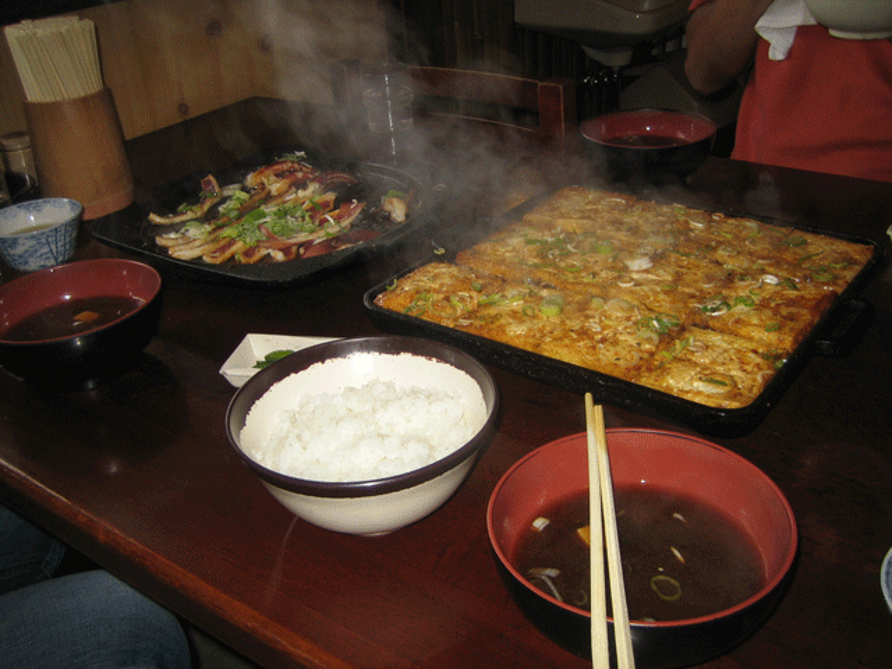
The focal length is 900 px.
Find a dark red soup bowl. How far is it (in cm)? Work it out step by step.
Pixel: (650, 142)
Opposite edges: (586, 142), (714, 142)
Apparent size = 714 − 586 = 128 px
Real size ≈ 11.3 cm
Depth = focal length × real size / apparent size = 900 × 11.3 / 128 = 79.5 cm
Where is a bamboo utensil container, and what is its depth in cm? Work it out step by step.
Pixel: (81, 152)
Opposite edges: (56, 101), (112, 211)
Apparent size = √((112 − 56)² + (211 − 101)²) = 123 px
Real size ≈ 11.7 cm
Depth = focal length × real size / apparent size = 900 × 11.7 / 123 = 85.6 cm
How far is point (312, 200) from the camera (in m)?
0.85
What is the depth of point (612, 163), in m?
0.77
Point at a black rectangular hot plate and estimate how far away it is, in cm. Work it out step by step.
Pixel: (640, 396)
Opposite edges: (372, 321), (849, 346)
Apparent size = √((849 − 372)² + (346 − 321)²) = 478 px
Real size ≈ 28.3 cm
Depth = focal length × real size / apparent size = 900 × 28.3 / 478 = 53.3 cm
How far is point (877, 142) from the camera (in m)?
0.92
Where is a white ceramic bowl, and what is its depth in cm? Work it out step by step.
Pixel: (346, 374)
Opposite edges: (232, 441), (494, 416)
Apparent size = √((494 − 232)² + (441 − 416)²) = 263 px
Real size ≈ 14.4 cm
Depth = focal length × real size / apparent size = 900 × 14.4 / 263 = 49.3 cm
